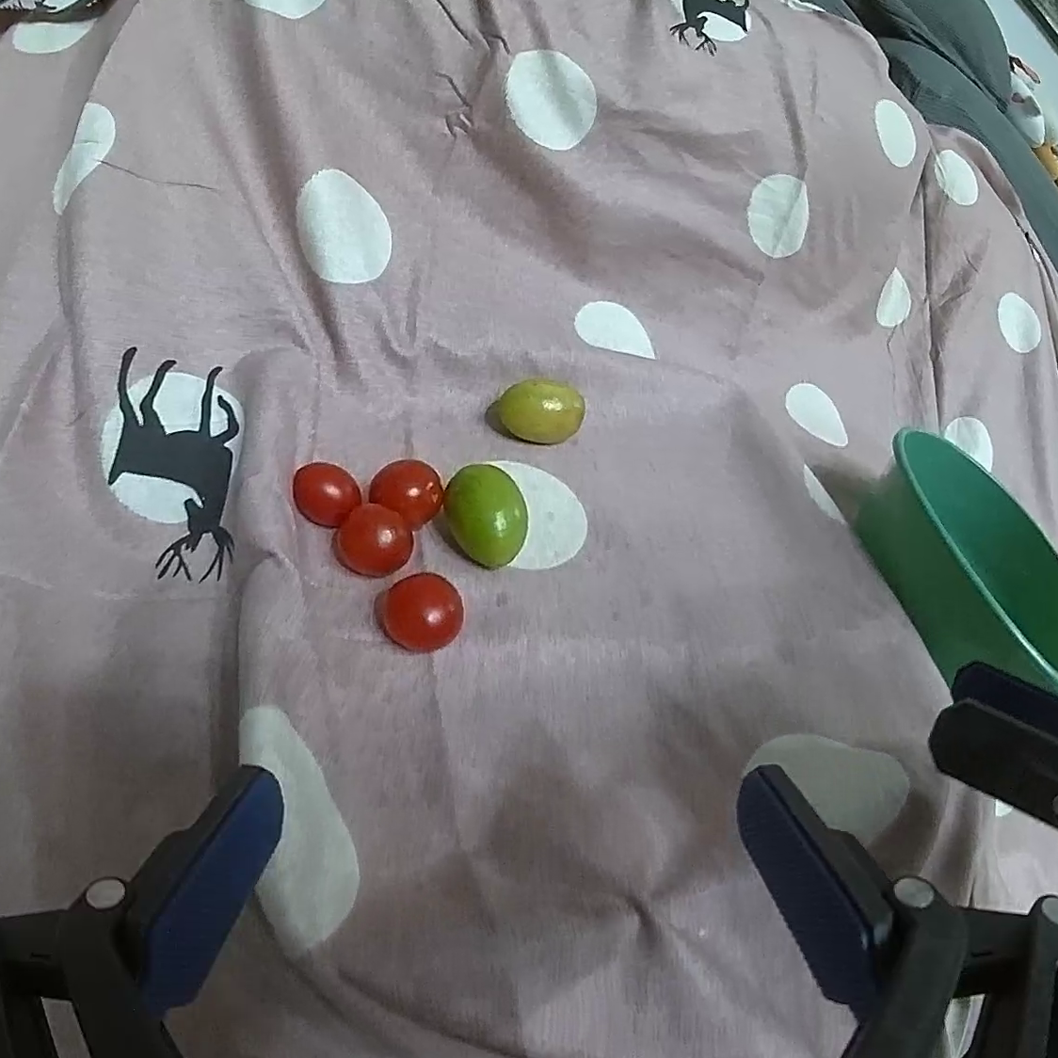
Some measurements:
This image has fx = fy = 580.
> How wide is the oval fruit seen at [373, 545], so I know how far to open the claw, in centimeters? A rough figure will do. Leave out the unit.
3
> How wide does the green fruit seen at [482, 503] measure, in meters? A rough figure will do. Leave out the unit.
0.03
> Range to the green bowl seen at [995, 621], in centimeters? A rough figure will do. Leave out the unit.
20
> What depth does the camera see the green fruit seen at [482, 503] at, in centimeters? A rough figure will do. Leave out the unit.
23
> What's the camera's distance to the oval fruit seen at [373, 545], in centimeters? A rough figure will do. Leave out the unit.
21
